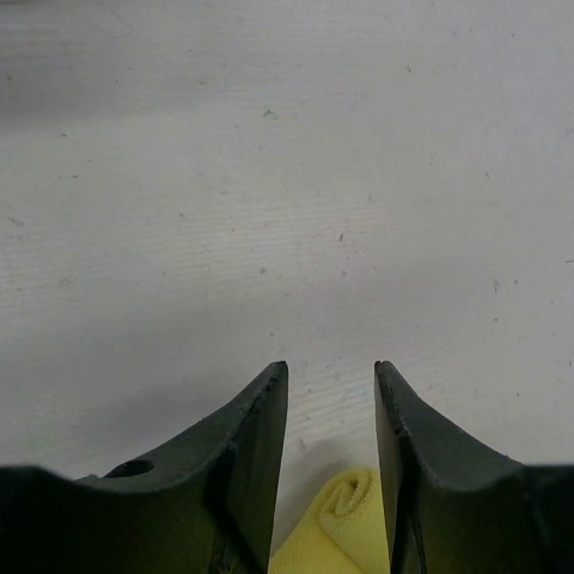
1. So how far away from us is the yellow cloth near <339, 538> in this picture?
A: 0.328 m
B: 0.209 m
B: 0.209 m
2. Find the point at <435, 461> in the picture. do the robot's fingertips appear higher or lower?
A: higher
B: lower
A: higher
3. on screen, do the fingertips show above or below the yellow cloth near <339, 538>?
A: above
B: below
A: above
